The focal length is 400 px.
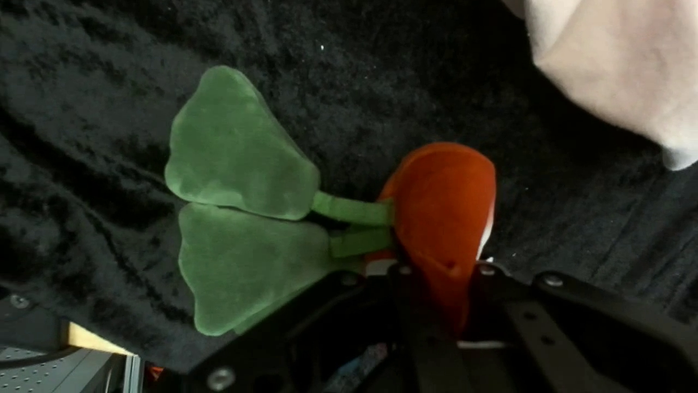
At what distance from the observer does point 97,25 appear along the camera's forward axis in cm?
18.5

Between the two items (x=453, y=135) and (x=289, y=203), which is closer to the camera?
(x=289, y=203)

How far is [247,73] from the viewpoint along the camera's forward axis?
0.634ft

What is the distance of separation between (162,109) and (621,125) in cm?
20.2

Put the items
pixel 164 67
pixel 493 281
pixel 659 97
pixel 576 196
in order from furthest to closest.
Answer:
pixel 576 196 > pixel 164 67 > pixel 659 97 > pixel 493 281

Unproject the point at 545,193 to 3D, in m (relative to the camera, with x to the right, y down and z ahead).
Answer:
(0.104, -0.003, 0.215)

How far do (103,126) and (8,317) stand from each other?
11.9 cm

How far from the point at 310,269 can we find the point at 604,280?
0.174 meters

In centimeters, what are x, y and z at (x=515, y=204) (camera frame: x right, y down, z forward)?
(8.9, 0.3, 21.6)

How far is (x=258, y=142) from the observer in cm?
17.2

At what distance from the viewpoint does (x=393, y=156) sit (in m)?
0.207

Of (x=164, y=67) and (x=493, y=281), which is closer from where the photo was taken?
(x=493, y=281)

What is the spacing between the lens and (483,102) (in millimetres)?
200

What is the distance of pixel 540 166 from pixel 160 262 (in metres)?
0.209

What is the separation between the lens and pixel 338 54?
0.192 metres

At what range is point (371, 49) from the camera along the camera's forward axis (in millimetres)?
192

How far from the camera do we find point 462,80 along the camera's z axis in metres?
0.197

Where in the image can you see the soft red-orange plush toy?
(445, 190)
